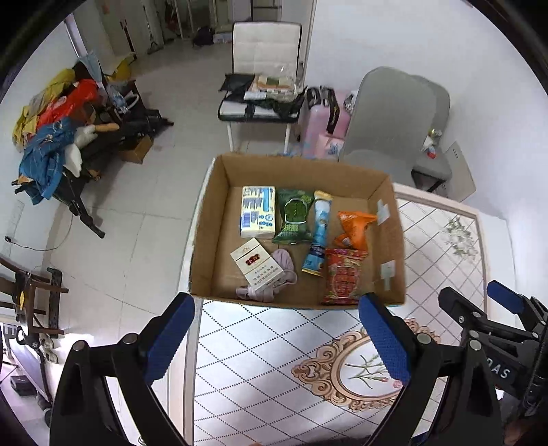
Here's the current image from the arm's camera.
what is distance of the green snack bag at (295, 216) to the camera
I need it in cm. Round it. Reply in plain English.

The green snack bag at (295, 216) is at a depth of 39 cm.

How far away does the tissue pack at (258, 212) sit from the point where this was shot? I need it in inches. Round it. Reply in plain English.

The estimated depth of the tissue pack at (258, 212) from the camera is 15 in.

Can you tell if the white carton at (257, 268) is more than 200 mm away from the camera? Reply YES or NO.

YES

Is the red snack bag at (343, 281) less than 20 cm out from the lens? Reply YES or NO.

NO

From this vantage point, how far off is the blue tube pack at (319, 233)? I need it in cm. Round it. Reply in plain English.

The blue tube pack at (319, 233) sits 40 cm from the camera.

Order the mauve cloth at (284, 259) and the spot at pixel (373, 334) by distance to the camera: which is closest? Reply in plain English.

In this photo, of the mauve cloth at (284, 259) and the spot at pixel (373, 334), the one closer to the camera is the spot at pixel (373, 334).

